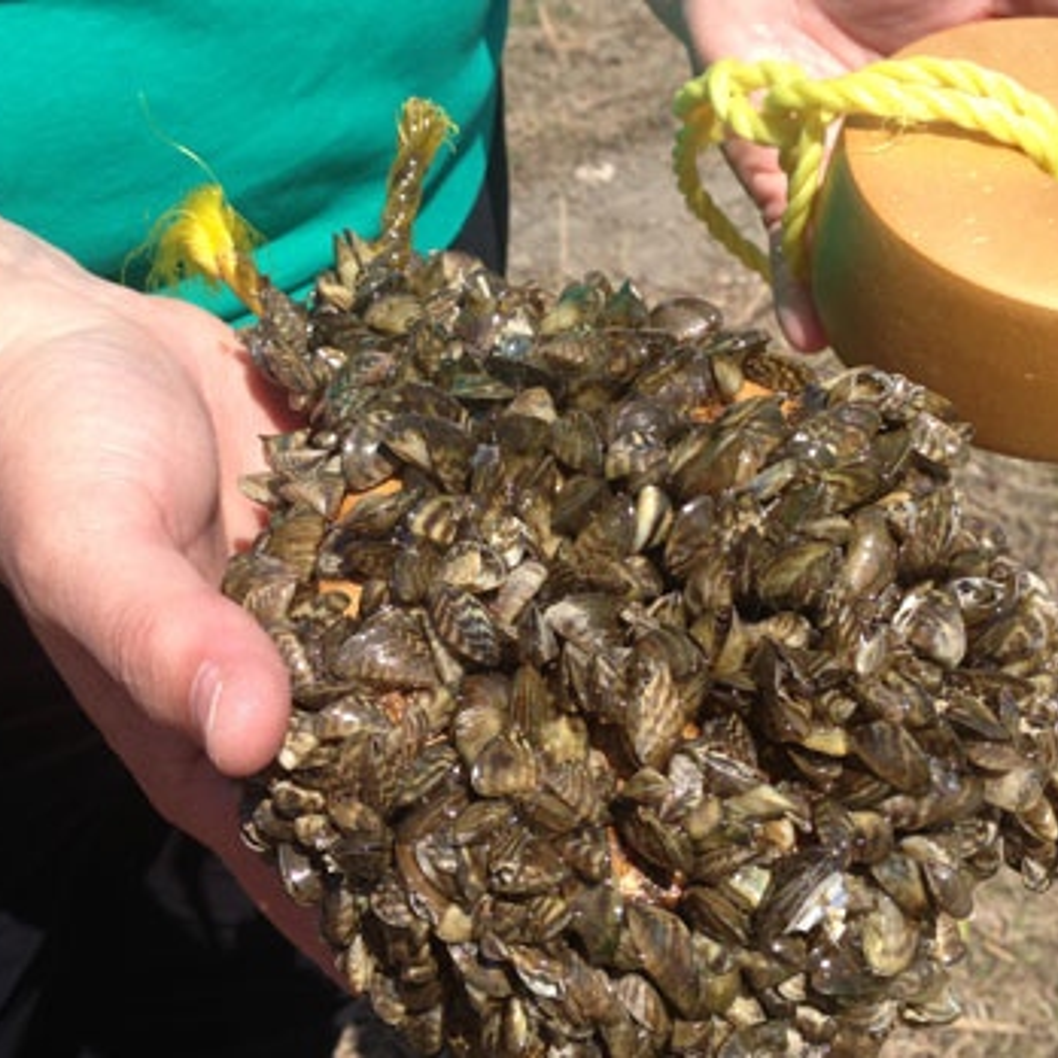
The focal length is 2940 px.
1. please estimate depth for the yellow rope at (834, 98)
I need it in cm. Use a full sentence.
From the lens, the yellow rope at (834, 98) is about 73.1 cm away.
